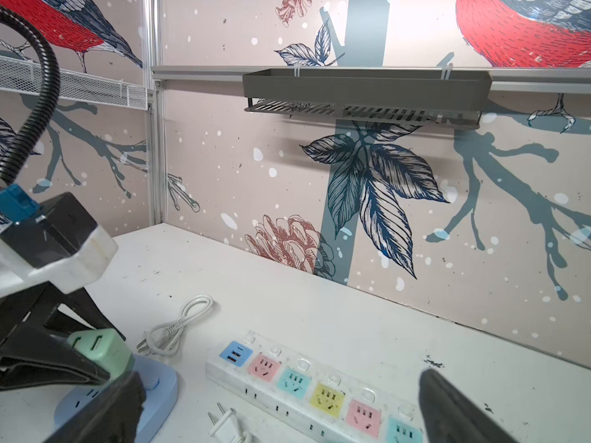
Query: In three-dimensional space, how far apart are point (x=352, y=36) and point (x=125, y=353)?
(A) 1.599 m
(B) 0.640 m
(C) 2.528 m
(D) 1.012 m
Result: (B) 0.640 m
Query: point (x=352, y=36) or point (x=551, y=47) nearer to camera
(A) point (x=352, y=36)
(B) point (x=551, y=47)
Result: (B) point (x=551, y=47)
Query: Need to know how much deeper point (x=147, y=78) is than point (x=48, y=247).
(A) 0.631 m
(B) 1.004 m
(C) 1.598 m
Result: (A) 0.631 m
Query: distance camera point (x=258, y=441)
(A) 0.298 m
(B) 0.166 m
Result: (A) 0.298 m
